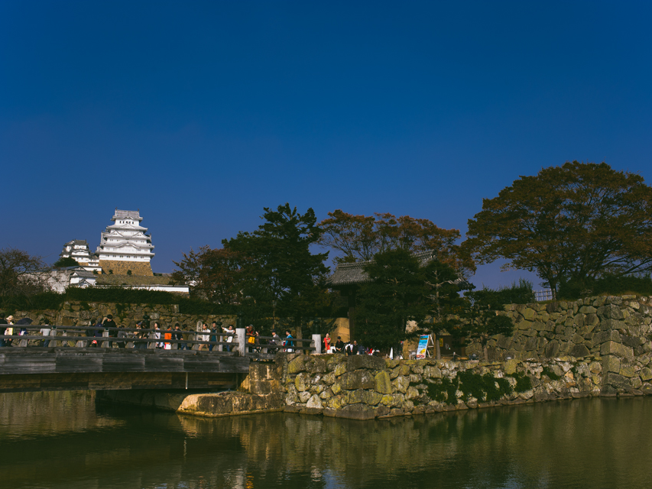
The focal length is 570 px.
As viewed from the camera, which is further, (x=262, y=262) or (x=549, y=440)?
(x=262, y=262)

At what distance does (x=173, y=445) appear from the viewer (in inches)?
486

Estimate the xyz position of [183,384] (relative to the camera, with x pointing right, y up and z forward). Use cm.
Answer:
(-436, -429, 1742)

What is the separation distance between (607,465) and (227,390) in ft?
40.2

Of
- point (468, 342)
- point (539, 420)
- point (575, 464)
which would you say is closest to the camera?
point (575, 464)

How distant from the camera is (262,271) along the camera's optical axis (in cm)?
2846

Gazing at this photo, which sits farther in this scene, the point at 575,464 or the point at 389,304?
the point at 389,304

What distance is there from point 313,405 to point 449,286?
812 cm

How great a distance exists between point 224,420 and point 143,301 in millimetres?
17106

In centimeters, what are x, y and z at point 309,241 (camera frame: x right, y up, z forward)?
(-86, 18, 3069)

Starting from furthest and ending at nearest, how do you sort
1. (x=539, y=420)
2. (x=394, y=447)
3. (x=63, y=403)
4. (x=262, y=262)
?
(x=262, y=262) > (x=63, y=403) > (x=539, y=420) > (x=394, y=447)

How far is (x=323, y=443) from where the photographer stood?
40.5 ft

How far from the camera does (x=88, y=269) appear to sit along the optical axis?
79.0 m

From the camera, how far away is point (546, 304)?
25123 mm

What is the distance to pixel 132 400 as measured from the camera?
20.1 meters

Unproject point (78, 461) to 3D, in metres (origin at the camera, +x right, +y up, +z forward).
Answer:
(-4.68, -4.10, 10.83)

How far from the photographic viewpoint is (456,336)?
2201 cm

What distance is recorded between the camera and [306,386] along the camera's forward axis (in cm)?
1753

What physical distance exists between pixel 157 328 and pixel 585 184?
69.4ft

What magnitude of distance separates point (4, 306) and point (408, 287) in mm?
20941

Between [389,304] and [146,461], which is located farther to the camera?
[389,304]

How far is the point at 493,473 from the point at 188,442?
6.63 metres

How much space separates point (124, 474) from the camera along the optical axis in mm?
9694
